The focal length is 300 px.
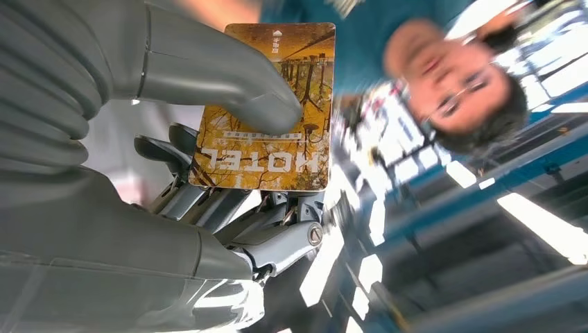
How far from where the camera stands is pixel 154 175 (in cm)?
129.7

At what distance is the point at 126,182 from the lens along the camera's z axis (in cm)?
133.7

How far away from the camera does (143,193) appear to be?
132.5cm

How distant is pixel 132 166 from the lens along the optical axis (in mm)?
1315

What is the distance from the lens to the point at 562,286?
5.644ft

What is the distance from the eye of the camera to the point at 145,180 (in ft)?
4.30

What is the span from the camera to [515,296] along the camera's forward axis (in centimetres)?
181.3
